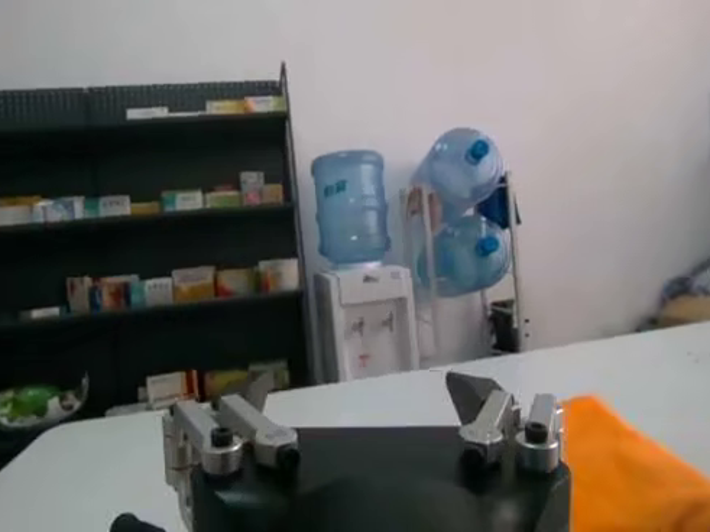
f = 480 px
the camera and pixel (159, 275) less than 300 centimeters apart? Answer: yes
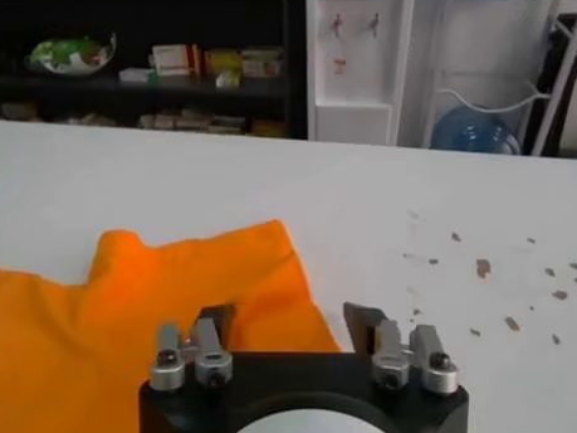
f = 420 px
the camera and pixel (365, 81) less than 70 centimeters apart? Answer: no
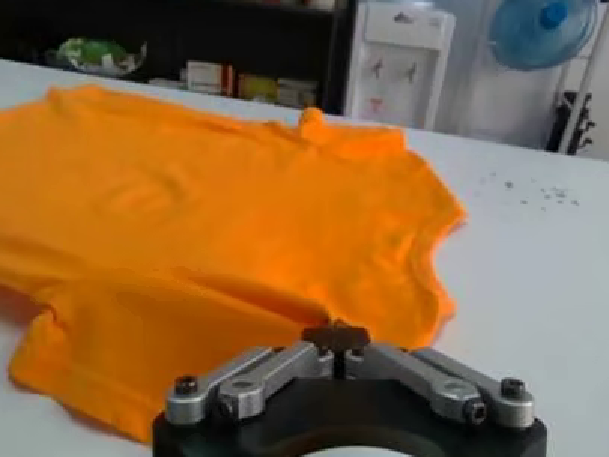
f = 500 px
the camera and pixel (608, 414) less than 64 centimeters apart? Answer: yes
